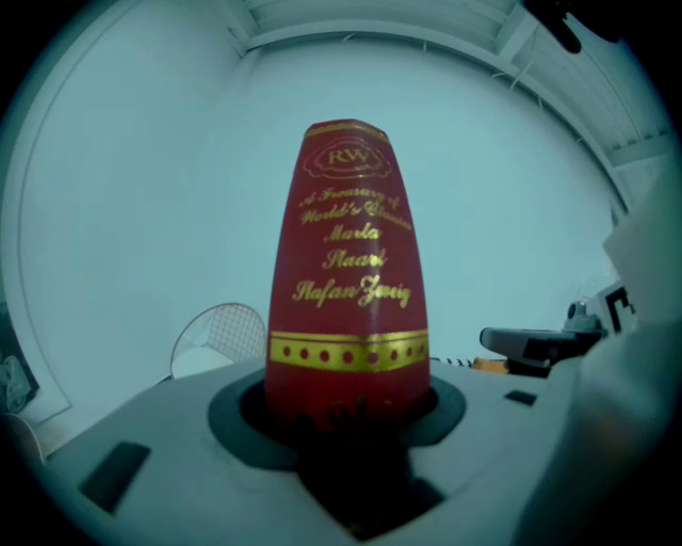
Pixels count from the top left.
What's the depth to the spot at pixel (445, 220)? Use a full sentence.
The spot at pixel (445, 220) appears at a camera distance of 62.0cm.
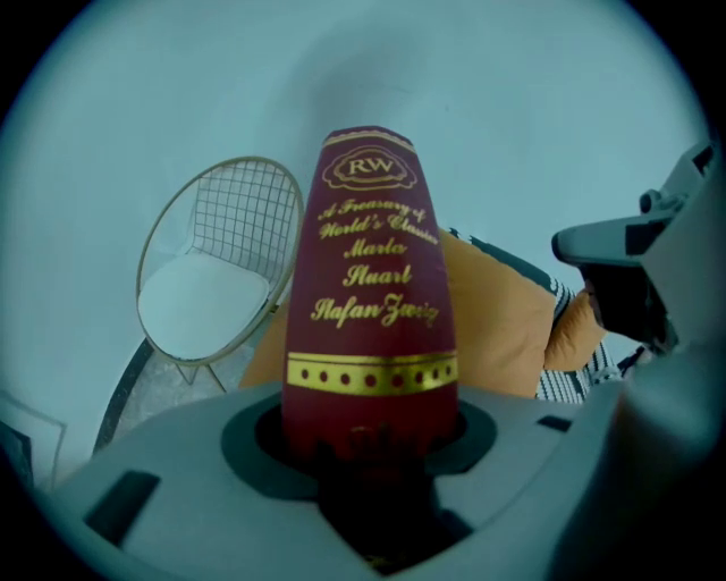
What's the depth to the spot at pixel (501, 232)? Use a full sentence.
The spot at pixel (501, 232) appears at a camera distance of 39.6cm.
